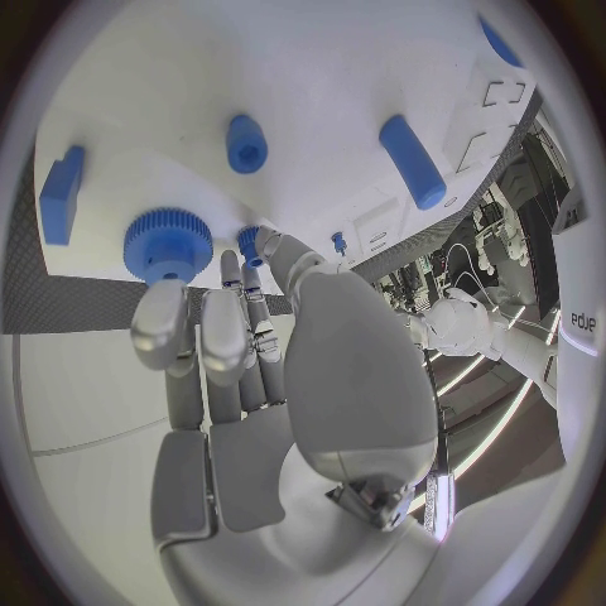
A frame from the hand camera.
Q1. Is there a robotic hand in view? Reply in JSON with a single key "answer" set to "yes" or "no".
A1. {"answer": "yes"}

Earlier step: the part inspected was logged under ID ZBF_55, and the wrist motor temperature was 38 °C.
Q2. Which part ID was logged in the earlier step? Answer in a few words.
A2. ZBF_55

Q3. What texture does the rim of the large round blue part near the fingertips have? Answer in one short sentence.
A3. Its rim is covered in evenly spaced ridges or teeth.

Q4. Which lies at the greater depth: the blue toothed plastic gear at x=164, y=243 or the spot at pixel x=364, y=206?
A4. spot at pixel x=364, y=206

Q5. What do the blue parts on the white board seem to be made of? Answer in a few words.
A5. Blue plastic

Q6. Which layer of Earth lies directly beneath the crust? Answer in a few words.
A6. The mantle

